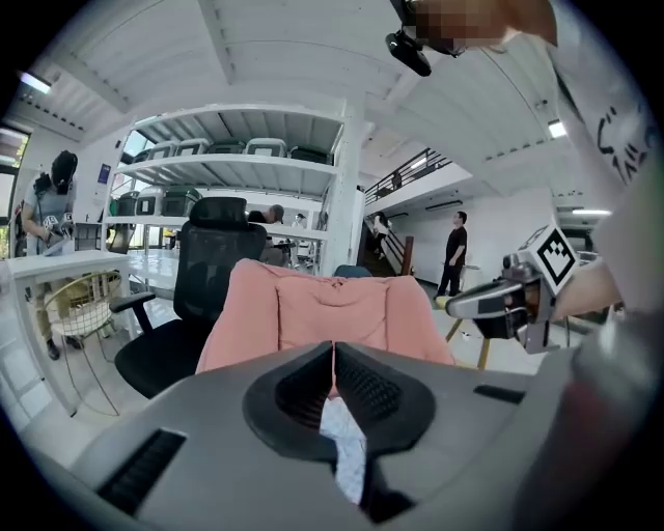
For the spot at pixel [289, 150] versus the spot at pixel [291, 280], the deeper object is the spot at pixel [289, 150].
